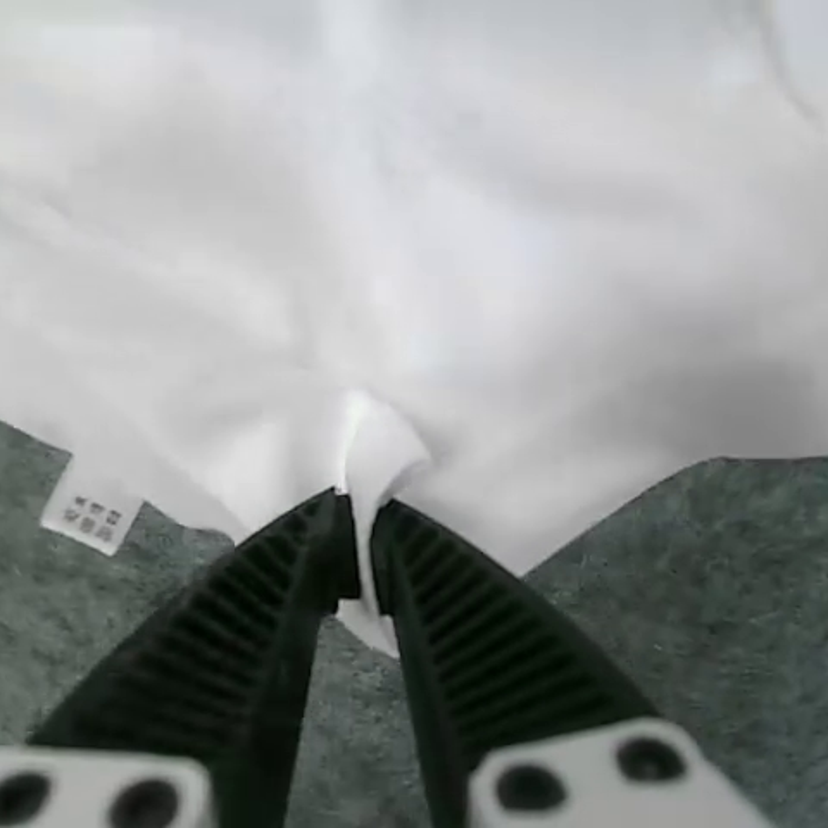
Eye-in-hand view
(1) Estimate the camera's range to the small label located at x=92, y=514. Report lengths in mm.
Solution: It's about 191 mm away.
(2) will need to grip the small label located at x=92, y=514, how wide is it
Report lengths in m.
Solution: 0.020 m, roughly.
